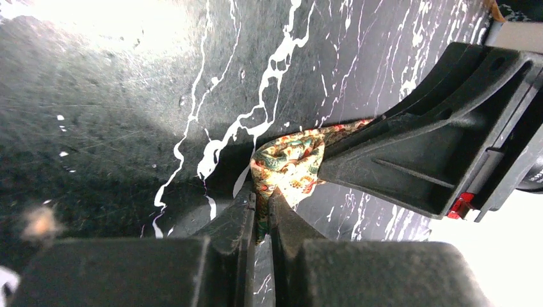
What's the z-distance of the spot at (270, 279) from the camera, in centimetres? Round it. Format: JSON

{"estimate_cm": 22}

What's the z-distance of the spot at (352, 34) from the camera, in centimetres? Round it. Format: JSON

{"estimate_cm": 19}

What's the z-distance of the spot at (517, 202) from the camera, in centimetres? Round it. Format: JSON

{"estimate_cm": 63}

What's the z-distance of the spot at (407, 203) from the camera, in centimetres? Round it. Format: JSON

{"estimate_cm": 18}

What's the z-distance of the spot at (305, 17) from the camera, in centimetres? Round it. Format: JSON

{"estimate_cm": 15}

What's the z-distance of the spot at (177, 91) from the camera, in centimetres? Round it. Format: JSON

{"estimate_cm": 11}

